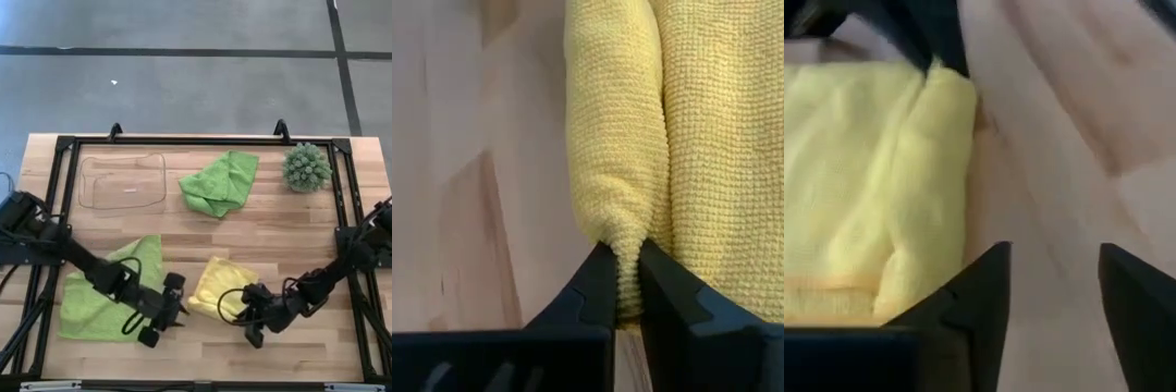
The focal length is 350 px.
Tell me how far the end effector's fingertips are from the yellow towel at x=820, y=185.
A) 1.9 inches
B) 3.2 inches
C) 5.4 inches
C)
